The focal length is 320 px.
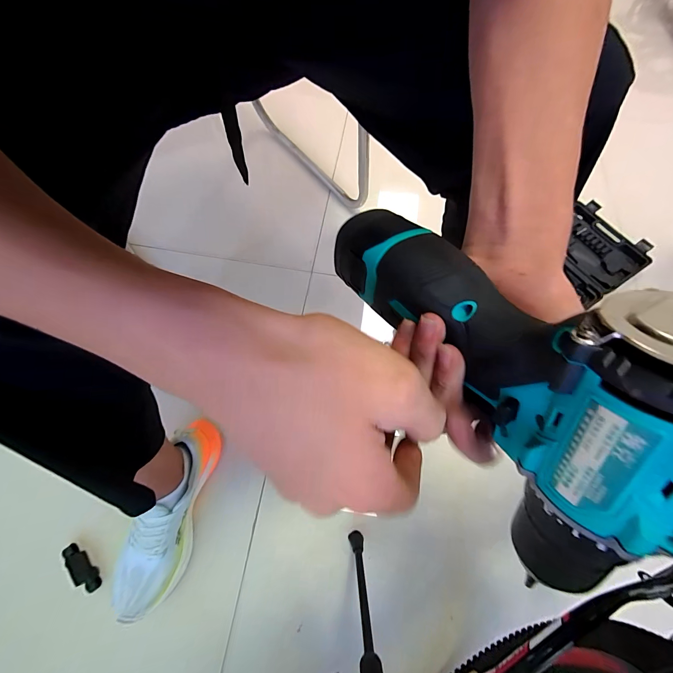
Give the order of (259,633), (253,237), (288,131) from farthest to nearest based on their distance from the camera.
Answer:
1. (288,131)
2. (253,237)
3. (259,633)

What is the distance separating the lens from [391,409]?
11.6 centimetres

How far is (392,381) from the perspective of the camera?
0.11 metres

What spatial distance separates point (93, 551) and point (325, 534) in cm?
38.3

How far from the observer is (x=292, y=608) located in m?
0.51

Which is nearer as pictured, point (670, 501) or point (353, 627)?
point (670, 501)

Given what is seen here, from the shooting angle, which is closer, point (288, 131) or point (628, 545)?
point (628, 545)

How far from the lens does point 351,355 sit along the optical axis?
11.8 centimetres

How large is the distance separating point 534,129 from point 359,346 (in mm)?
172

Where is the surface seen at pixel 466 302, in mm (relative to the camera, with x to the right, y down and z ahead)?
(62, -16, 155)

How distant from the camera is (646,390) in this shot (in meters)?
0.09

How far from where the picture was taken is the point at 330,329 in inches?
4.83

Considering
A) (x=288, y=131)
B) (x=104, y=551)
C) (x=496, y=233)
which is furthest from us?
(x=288, y=131)

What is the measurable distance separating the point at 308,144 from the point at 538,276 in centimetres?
101.4

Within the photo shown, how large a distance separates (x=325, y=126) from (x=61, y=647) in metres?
1.28

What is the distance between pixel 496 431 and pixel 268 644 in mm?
559

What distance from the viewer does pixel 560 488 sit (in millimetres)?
121

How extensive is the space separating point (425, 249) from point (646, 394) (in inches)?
4.57

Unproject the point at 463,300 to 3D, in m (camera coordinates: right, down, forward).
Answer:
(0.061, -0.017, 0.156)

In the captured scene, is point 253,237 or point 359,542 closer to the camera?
point 359,542

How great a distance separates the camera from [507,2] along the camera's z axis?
19.2 cm

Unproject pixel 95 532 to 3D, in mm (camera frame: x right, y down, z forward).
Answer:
(-406, 331, 544)

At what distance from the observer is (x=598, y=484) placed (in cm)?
10.8
